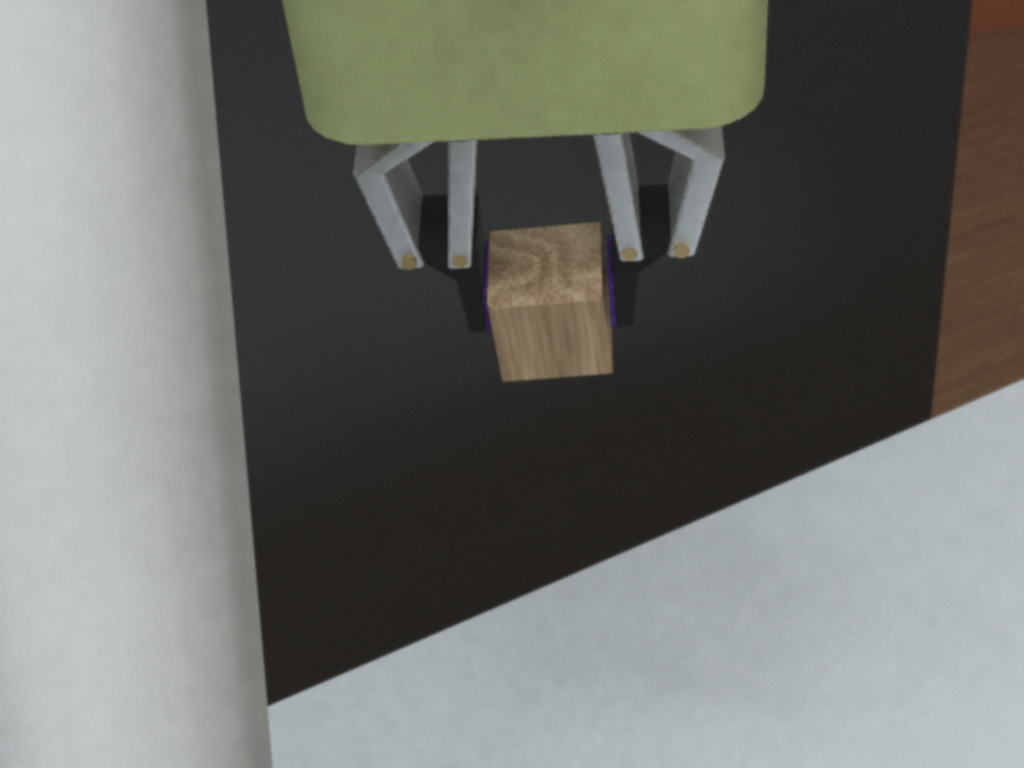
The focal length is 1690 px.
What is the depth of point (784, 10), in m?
0.909
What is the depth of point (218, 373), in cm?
23.0
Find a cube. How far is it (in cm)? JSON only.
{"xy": [550, 302], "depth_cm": 50.2}
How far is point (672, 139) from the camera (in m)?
0.460
